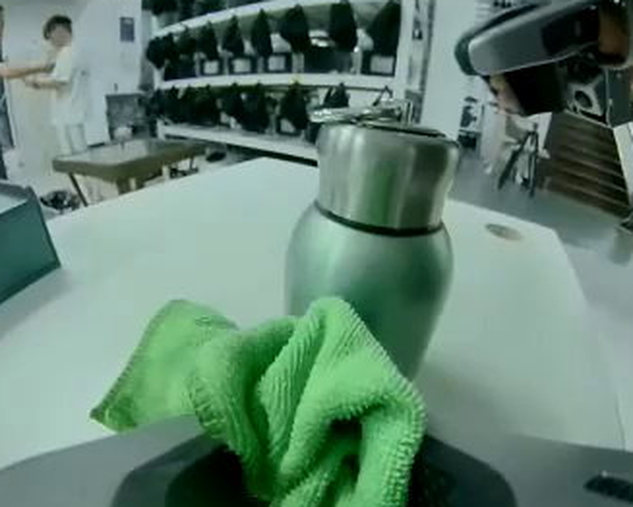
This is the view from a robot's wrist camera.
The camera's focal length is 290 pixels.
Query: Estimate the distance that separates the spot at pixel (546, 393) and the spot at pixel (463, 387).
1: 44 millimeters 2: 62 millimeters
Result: 2
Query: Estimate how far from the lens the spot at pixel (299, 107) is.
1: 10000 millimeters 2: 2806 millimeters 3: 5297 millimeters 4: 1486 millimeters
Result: 4
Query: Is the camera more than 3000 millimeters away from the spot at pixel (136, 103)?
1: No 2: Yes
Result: 2
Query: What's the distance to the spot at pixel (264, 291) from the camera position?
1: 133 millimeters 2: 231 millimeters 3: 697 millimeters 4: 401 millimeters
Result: 2
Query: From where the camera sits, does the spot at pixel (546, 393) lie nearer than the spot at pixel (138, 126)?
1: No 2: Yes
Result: 2
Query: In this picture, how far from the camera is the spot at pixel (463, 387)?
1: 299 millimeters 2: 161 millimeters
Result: 2
